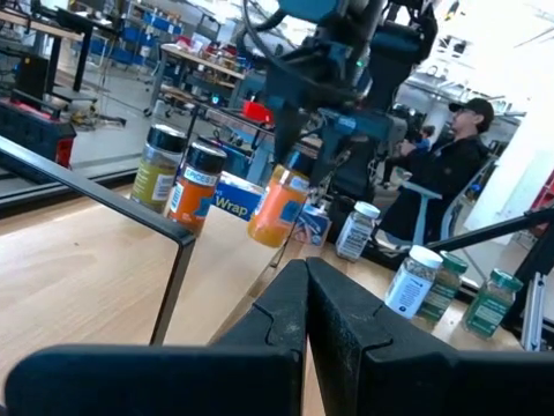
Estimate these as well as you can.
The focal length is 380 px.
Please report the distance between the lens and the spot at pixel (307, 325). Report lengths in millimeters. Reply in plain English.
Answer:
The camera sees the spot at pixel (307, 325) at a depth of 82 millimeters.
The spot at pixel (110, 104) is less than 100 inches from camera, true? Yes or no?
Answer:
No
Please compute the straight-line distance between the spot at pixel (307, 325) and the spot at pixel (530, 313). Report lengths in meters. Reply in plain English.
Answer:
The vector from the spot at pixel (307, 325) to the spot at pixel (530, 313) has a length of 0.755 meters.
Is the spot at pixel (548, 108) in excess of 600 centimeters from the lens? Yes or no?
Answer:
No
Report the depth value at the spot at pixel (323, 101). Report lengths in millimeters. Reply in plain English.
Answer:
The range from the camera to the spot at pixel (323, 101) is 352 millimeters.
